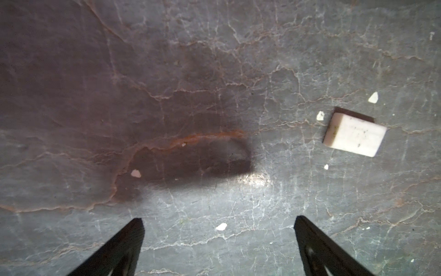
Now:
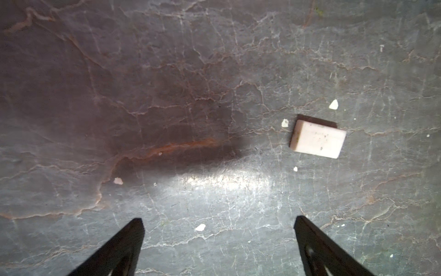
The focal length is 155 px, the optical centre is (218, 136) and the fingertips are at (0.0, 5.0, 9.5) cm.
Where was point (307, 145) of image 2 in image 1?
[344, 140]
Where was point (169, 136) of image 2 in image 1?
[195, 125]
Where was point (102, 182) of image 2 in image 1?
[118, 174]
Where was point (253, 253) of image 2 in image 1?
[274, 254]
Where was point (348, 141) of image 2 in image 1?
[384, 139]
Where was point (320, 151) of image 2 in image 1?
[358, 148]
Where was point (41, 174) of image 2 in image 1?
[50, 163]
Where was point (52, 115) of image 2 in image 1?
[64, 95]
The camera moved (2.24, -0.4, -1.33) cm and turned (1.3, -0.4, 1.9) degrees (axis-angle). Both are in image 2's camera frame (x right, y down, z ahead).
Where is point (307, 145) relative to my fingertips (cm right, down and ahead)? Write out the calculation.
Match in image 1: (344, 140)
Lens distortion: small
Corrected for the turn = (344, 140) rotated by (-1.3, 0.4, -1.9) degrees = (346, 139)
Parallax in x = 346 − 307 = 39 px
Pixels from centre = 346 − 218 = 128 px
Depth = (focal length × move right − pixels from centre × move ahead) / parallax = (155 × 2.24 − 128 × (-1.33)) / 39 = (347.2 − (-170.24)) / 39 = 517.44 / 39 = 13.3 cm
Right of the camera = (x − centre x) × depth / focal length = (307 − 218) × 13.3 / 155 = 7.6 cm
Down from the camera = (y − centre y) × depth / focal length = (145 − 136) × 13.3 / 155 = 0.8 cm
Offset = (right, down, depth) − fingertips = (7.6, 0.8, 13.3) − (0.0, 5.0, 9.5) = (7.6, -4.2, 3.8) cm
Is that point where the fingertips would close? no
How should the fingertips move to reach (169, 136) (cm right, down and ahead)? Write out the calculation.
Match in image 1: (195, 125)
Lens distortion: small
Corrected for the turn = (195, 125) rotated by (-1.3, 0.4, -1.9) degrees = (196, 129)
Parallax in x = 196 − 169 = 27 px
Pixels from centre = 196 − 218 = -22 px
Depth = (focal length × move right − pixels from centre × move ahead) / parallax = (155 × 2.24 − (-22) × (-1.33)) / 27 = (347.2 − 29.26) / 27 = 317.94 / 27 = 11.8 cm
Right of the camera = (x − centre x) × depth / focal length = (169 − 218) × 11.8 / 155 = -3.7 cm
Down from the camera = (y − centre y) × depth / focal length = (136 − 136) × 11.8 / 155 = 0.0 cm
Offset = (right, down, depth) − fingertips = (-3.7, 0.0, 11.8) − (0.0, 5.0, 9.5) = (-3.7, -5.0, 2.3) cm
Is that point where the fingertips would close? no
